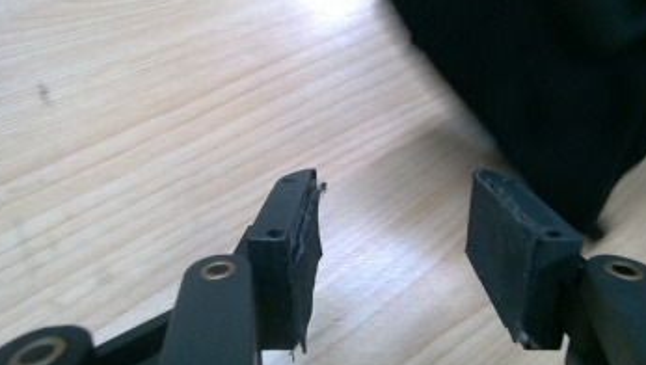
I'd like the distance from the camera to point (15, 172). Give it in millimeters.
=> 169 mm.
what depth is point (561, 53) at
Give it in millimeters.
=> 115 mm.
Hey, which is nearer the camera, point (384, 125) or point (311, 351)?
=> Point (311, 351).
